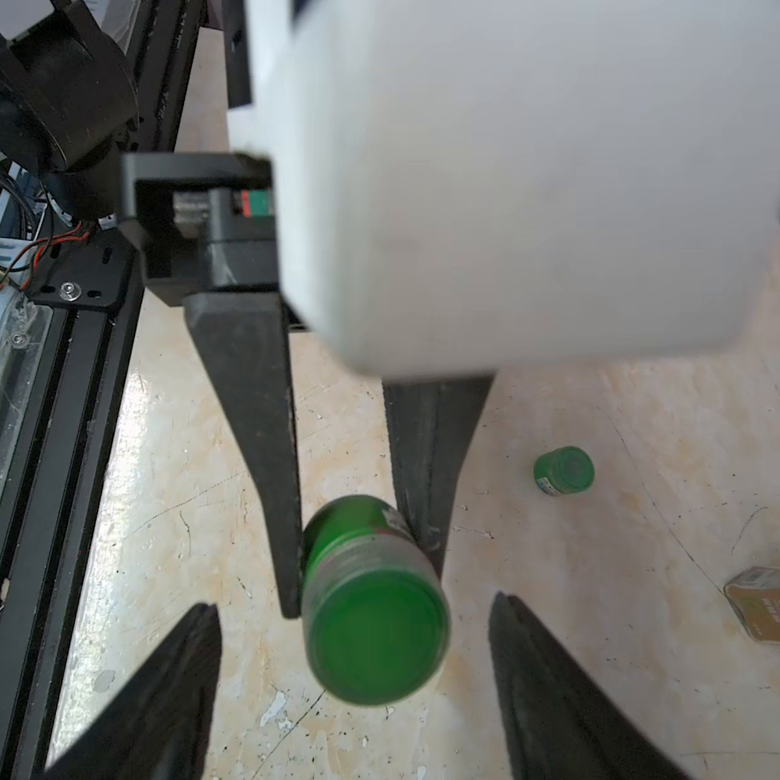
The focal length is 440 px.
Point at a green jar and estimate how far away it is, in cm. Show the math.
Position in the image: (374, 599)
Endpoints: (302, 606), (443, 592)
Size in pixels = sqrt((443 - 302)^2 + (606 - 592)^2) = 142 px
True size ≈ 3.1 cm
Depth = focal length * true size / size in pixels = 440 * 3.1 / 142 = 9.6 cm
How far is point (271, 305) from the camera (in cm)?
8.9
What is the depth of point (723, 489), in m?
0.396
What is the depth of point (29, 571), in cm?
29.5
